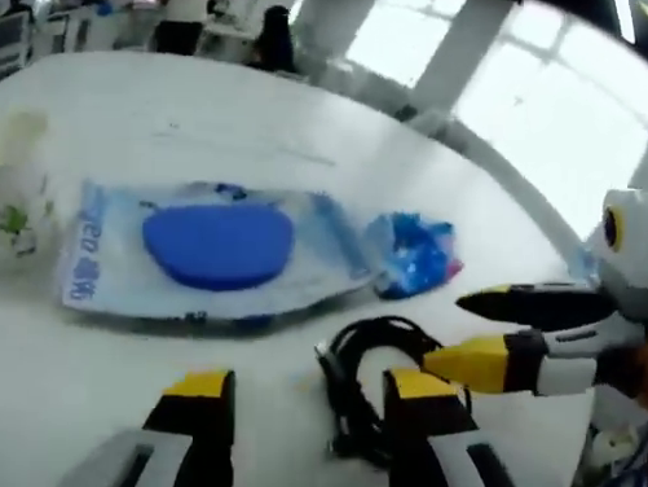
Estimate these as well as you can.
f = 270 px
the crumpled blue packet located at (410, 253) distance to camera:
261 millimetres
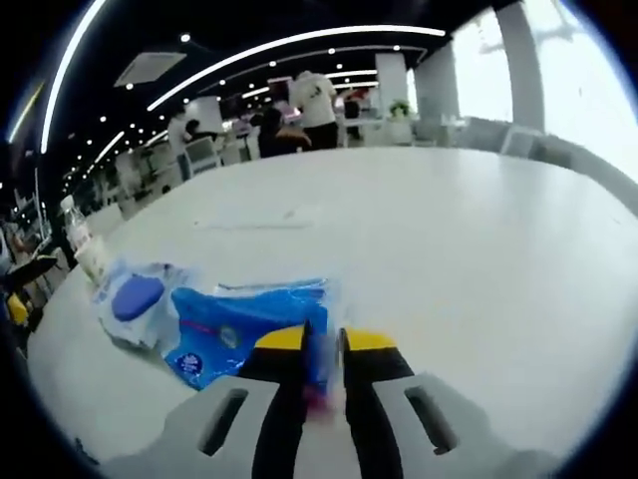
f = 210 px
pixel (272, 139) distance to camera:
2145 millimetres
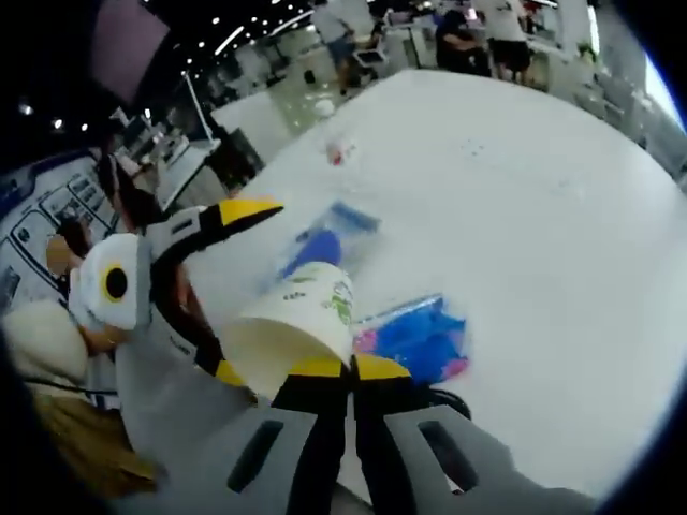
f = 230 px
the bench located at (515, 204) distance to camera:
288 millimetres
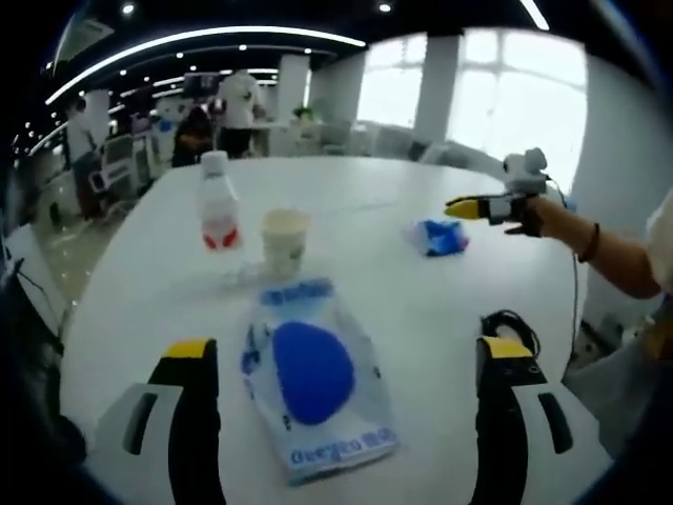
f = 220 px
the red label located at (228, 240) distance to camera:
242 millimetres
